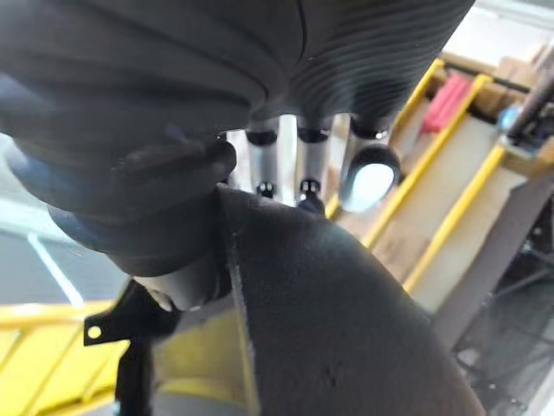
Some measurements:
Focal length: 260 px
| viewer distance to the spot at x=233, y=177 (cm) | 14.3 |
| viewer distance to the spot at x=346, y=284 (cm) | 6.2 |
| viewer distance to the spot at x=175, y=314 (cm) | 10.6 |
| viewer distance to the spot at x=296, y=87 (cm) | 7.5 |
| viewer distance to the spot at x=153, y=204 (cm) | 5.8 |
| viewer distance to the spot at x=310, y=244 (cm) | 6.8 |
